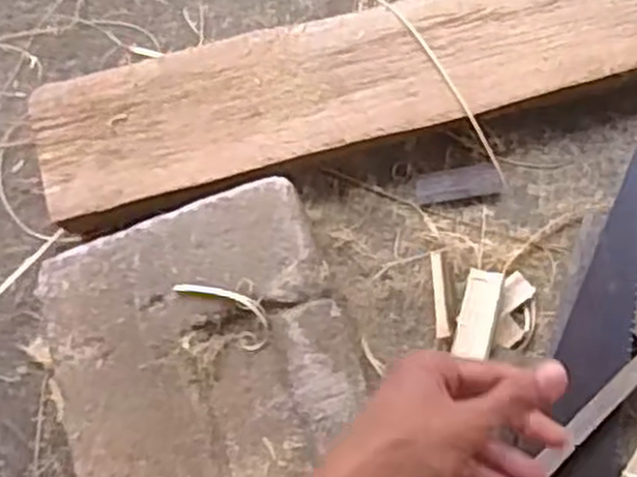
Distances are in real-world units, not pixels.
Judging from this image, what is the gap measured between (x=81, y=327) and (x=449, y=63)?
358 millimetres

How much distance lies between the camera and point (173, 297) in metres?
0.626

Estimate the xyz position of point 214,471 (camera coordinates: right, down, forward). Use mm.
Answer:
(-64, 155, 583)

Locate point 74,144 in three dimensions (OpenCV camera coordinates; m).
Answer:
(-0.199, -0.082, 0.724)

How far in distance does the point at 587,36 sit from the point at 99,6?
0.486 m

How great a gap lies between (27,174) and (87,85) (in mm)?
111

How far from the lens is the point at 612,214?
2.166ft

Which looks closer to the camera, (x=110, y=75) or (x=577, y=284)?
(x=577, y=284)

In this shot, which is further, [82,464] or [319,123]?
[319,123]

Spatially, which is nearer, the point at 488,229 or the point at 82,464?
the point at 82,464

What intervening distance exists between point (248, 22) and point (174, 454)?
0.428 metres

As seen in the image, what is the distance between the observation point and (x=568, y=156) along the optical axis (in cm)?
70.8

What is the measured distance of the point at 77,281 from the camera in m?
0.643

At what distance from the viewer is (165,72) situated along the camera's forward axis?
732 millimetres

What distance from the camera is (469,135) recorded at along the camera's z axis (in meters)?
0.722

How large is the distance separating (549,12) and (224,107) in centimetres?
30.4

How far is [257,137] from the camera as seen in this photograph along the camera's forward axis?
0.707 m

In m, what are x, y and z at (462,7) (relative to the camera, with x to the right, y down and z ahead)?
(0.132, -0.211, 0.706)

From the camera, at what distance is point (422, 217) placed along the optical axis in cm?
71.1

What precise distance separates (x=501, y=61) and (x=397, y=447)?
40.7 cm

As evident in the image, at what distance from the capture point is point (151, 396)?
605 mm
